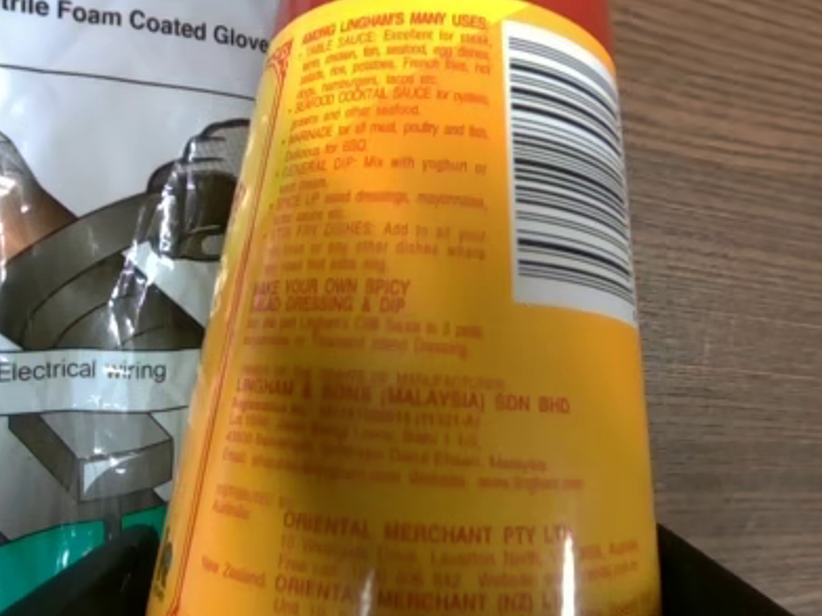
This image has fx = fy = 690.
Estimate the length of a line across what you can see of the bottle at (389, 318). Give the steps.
Real size ≈ 4.9 cm
Opposite edges: (213, 319), (636, 317)
Size in the image = sqrt((636 - 213)^2 + (319 - 317)^2) = 423 px
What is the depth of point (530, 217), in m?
0.072
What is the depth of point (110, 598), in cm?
7.7
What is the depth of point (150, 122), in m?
0.108
